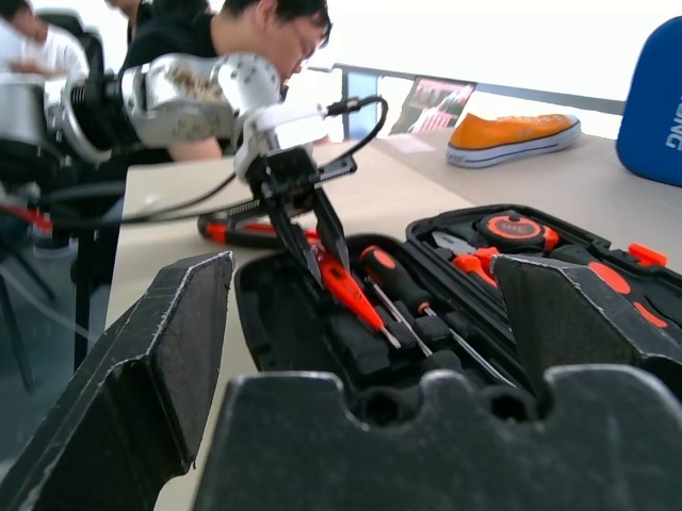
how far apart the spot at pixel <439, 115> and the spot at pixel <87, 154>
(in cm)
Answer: about 93.7 cm
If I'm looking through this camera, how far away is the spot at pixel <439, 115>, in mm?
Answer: about 1098 mm
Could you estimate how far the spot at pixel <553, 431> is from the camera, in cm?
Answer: about 4.3 cm
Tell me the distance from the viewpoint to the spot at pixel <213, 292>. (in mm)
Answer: about 88 mm
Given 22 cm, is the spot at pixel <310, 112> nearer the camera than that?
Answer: nope
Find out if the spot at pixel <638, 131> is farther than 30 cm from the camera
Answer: yep
